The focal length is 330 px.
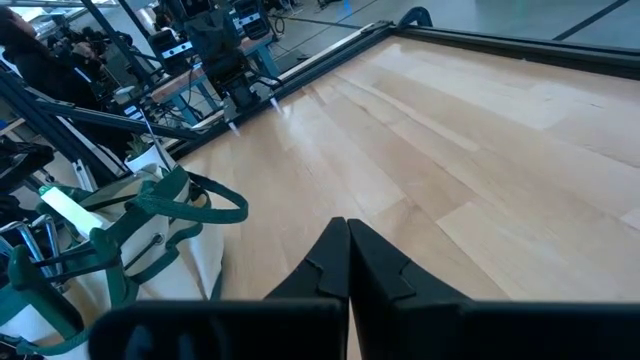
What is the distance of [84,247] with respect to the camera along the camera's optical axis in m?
0.22

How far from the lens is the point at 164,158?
636mm

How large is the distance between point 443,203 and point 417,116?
170 millimetres

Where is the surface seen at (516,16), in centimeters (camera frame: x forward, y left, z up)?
(236.7, -145.4, 118.6)

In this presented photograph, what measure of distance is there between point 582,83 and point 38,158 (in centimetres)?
108.7

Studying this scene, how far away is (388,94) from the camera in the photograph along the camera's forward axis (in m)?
0.51

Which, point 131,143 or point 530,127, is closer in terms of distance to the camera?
point 530,127

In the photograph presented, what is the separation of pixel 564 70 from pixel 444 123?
0.14 m

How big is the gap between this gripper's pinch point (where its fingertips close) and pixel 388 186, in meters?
0.25

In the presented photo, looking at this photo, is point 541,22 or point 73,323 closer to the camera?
point 73,323

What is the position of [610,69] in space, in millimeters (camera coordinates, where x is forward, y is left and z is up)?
(333, -302, 112)

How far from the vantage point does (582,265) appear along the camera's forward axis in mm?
207

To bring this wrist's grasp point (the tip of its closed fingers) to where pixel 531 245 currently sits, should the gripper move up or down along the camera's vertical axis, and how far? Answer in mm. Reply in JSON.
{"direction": "down", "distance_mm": 30}

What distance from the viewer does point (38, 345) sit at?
0.767 ft

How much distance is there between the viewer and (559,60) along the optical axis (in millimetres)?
383

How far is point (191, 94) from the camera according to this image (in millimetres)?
1970

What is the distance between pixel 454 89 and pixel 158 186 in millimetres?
382

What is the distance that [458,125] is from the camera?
14.74 inches

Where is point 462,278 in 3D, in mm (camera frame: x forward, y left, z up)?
(235, -105, -73)

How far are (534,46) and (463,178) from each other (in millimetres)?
239

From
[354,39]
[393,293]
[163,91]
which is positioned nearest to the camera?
[393,293]

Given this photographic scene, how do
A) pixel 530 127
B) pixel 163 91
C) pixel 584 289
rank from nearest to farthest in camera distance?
pixel 584 289
pixel 530 127
pixel 163 91

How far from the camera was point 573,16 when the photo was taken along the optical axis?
6.589 ft

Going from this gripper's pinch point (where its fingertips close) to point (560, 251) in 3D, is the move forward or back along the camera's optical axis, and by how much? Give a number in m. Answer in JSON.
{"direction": "forward", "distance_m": 0.110}

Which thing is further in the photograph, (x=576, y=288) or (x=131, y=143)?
(x=131, y=143)

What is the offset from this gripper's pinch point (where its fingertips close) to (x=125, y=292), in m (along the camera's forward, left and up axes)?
(0.114, 0.144, -0.061)

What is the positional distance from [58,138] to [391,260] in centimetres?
79.2
